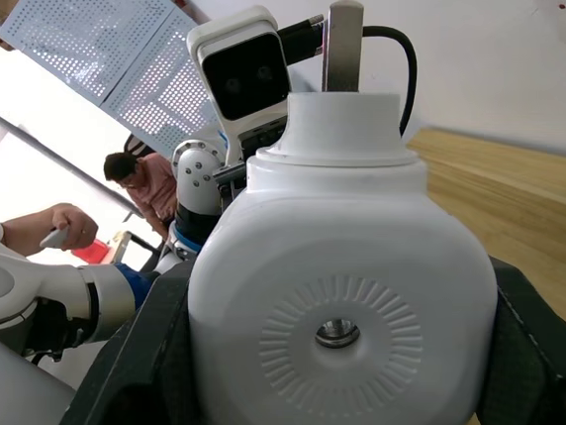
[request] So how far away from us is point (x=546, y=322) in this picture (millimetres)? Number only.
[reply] 62
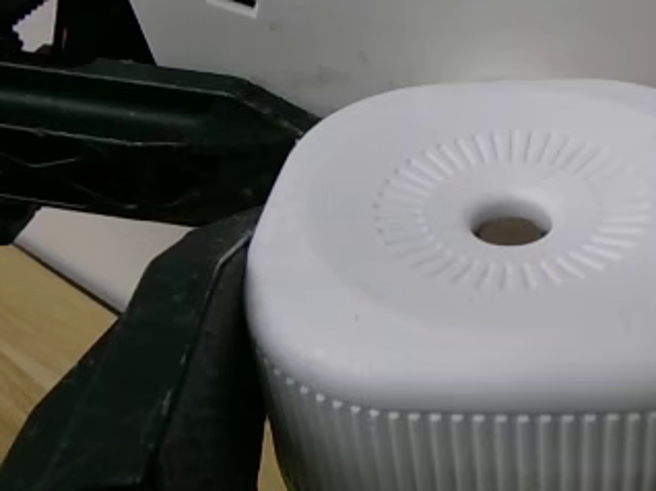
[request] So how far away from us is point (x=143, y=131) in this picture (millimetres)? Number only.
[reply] 127
